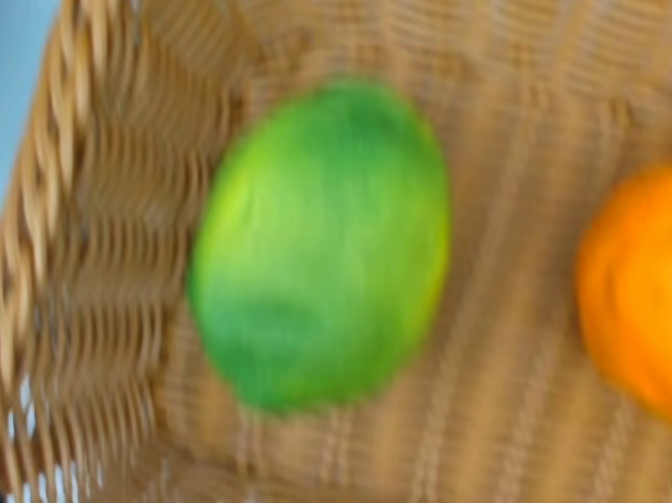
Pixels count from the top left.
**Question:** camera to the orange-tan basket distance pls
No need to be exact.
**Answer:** Approximately 21 centimetres.

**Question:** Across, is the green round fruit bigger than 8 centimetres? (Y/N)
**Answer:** N.

